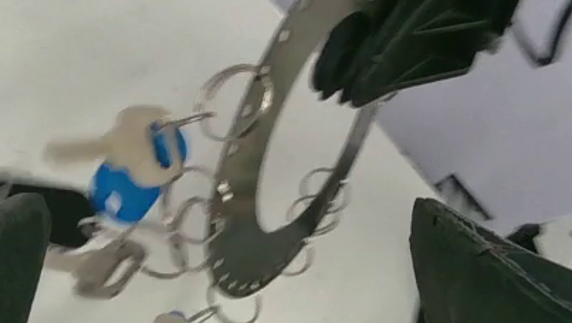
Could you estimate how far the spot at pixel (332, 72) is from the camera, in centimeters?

23.5

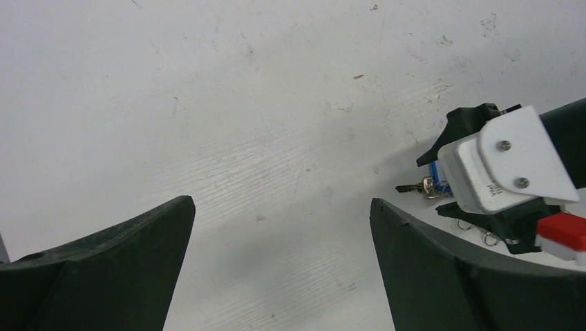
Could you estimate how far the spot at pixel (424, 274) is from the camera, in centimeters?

8.7

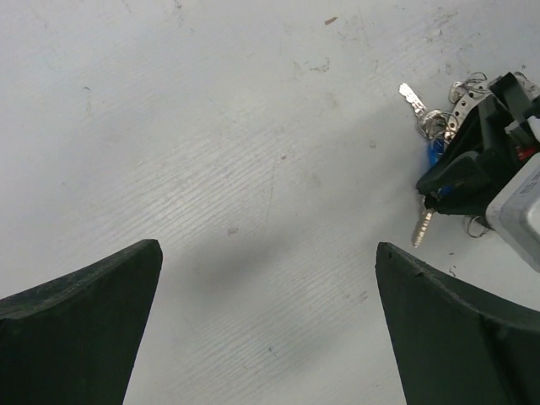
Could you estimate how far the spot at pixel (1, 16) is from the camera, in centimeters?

27.5

